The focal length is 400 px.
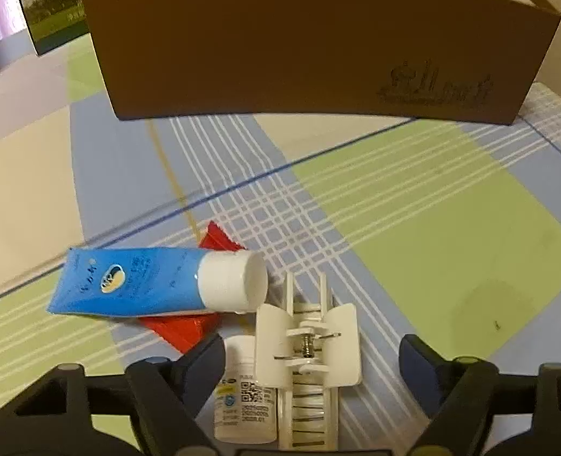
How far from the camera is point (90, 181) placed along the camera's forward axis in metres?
0.272

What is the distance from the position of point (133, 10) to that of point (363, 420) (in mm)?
281

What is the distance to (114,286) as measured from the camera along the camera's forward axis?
206 millimetres

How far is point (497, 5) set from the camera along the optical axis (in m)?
0.214

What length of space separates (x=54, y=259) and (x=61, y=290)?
0.025 metres

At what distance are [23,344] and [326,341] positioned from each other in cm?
18.1

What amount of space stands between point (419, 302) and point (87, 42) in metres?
0.447

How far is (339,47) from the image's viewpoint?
257 millimetres

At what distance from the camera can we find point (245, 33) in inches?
9.81

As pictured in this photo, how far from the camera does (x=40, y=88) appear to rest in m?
0.351

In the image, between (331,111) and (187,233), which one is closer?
(187,233)

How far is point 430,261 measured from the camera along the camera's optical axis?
0.750 feet

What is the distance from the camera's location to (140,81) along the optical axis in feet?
0.914

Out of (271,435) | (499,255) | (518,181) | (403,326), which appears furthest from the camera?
(518,181)

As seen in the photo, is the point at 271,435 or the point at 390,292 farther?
the point at 390,292

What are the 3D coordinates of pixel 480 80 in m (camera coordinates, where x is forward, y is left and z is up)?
(0.270, -0.152, 0.117)

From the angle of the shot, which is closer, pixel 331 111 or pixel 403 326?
pixel 403 326

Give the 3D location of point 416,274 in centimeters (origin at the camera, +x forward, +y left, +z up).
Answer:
(22.4, -7.9, -2.7)

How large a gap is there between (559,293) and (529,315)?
0.033 meters

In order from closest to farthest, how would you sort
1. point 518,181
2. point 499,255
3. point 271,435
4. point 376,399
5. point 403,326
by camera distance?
point 271,435 → point 376,399 → point 403,326 → point 499,255 → point 518,181

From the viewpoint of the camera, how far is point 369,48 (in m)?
0.256

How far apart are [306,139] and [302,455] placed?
0.254 meters

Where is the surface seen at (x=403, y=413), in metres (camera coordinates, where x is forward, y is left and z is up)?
(0.177, -0.059, -0.091)
